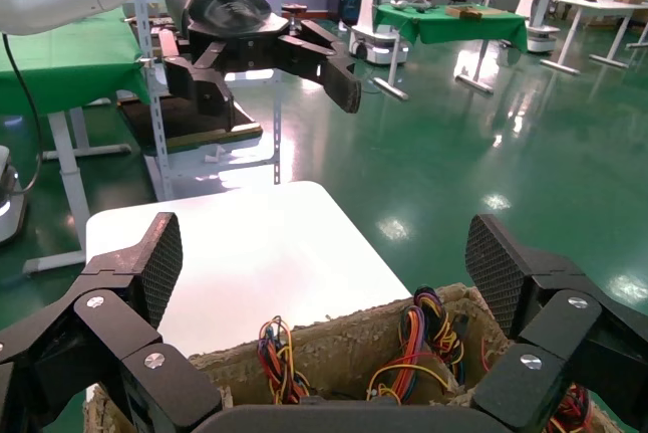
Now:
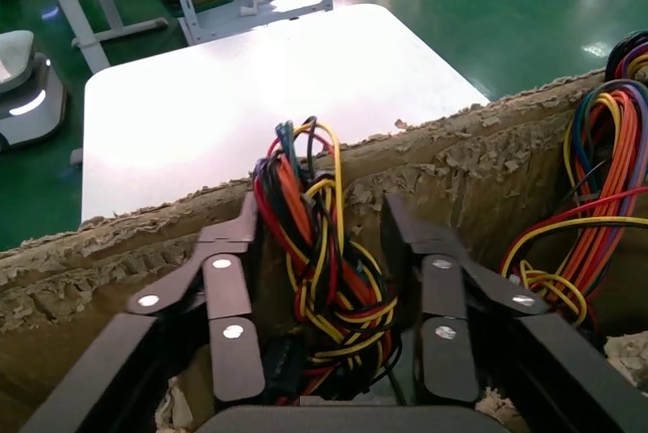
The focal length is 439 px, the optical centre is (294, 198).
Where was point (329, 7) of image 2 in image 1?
[277, 163]
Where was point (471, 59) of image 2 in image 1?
[388, 211]
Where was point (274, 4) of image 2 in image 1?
[232, 154]
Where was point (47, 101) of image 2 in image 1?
[10, 212]
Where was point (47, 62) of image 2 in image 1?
[15, 175]
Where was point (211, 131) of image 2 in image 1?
[190, 273]
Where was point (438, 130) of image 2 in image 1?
[343, 321]
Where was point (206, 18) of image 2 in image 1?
[174, 160]
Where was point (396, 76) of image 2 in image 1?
[327, 243]
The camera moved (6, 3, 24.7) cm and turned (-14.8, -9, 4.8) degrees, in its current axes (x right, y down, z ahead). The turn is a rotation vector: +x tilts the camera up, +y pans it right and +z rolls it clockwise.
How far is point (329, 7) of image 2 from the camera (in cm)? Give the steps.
In image 1: (277, 163)
Lens distortion: small
Without the rotation = (277, 163) rotated by (14.8, 9, -4.8) degrees = (339, 42)
Shift in y = 42 − 7 = 35 px
Pixels from centre = 42 − 198 = -156 px
Depth = (focal length × move down − pixels from centre × move ahead) / shift = (439 × 3 − (-156) × 24.7) / 35 = (1317 − (-3853.2)) / 35 = 5170.2 / 35 = 147.7 cm
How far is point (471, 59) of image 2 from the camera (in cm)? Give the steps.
In image 1: (388, 211)
Lens distortion: small
Without the rotation = (388, 211) rotated by (14.8, 9, -4.8) degrees = (463, 82)
Shift in y = 82 − 59 = 23 px
Pixels from centre = 82 − 198 = -116 px
Depth = (focal length × move down − pixels from centre × move ahead) / shift = (439 × 3 − (-116) × 24.7) / 23 = (1317 − (-2865.2)) / 23 = 4182.2 / 23 = 181.8 cm
